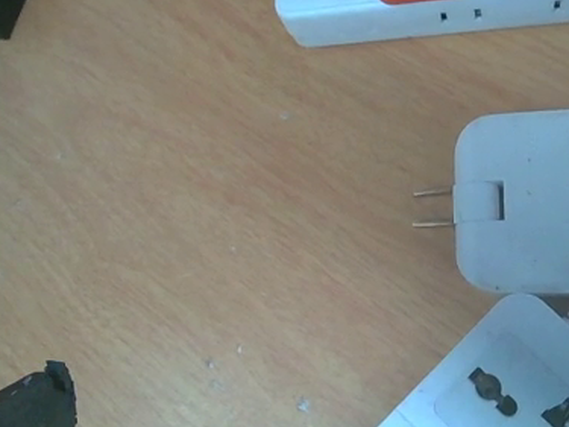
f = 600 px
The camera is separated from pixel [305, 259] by 9 inches.
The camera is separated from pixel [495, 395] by 7 inches.
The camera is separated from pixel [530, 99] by 9 inches.
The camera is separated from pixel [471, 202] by 8 inches.
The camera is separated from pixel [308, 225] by 10 inches.
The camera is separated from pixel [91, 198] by 11 inches.
